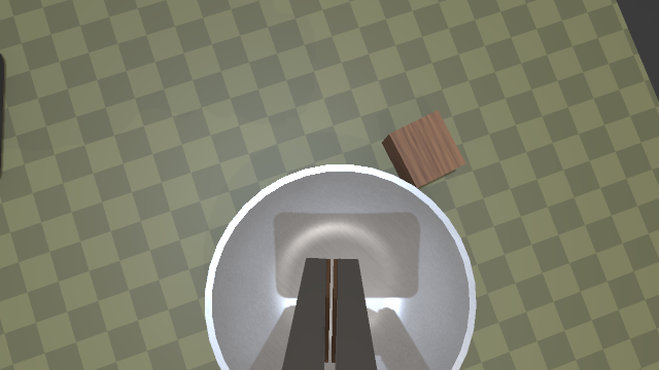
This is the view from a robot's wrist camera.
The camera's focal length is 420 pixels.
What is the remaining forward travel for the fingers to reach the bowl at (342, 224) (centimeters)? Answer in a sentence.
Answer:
Depth-wise, along the approach, the bowl at (342, 224) lies in front of the fingers by 10.9 cm.
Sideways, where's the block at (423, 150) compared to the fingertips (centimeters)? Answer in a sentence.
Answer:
Compared with the fingertips, the block at (423, 150) sits off to the side by 4.4 cm to the right.
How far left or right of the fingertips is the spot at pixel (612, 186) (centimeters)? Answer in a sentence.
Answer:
To be in line with the spot at pixel (612, 186), the fingertips should slide 15.3 cm to the right.
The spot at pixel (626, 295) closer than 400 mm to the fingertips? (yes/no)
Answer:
Yes.
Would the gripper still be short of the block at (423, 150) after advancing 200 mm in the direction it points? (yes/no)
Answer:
No.
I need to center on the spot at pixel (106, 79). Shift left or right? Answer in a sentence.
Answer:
Relative to the gripper, the spot at pixel (106, 79) is on the left.
